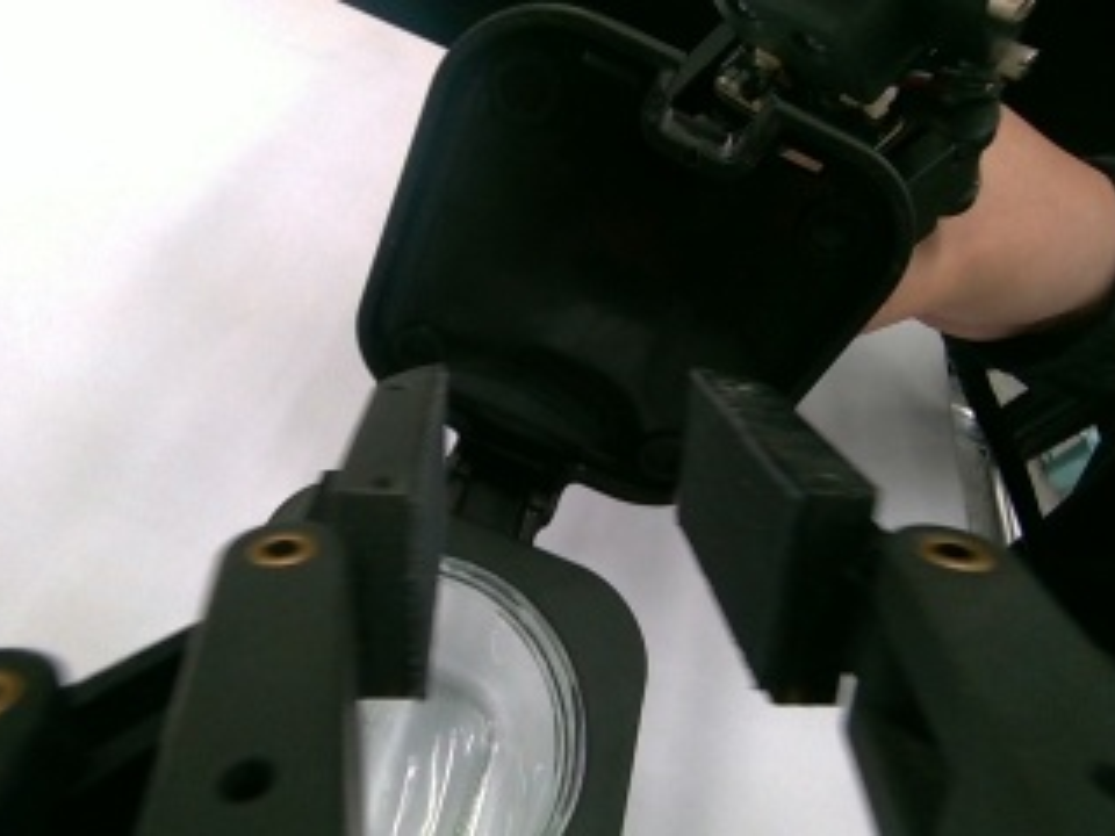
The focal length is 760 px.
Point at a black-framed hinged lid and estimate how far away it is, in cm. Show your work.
Pixel: (590, 269)
Endpoints: (408, 162), (820, 368)
Apparent span = √((820 - 408)² + (368 - 162)²) = 461 px
Actual span ≈ 7.1 cm
Depth = focal length × actual span / apparent span = 760 × 7.1 / 461 = 11.7 cm
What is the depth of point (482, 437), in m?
0.143
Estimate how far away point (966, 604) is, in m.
0.063
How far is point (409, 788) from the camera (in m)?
0.189
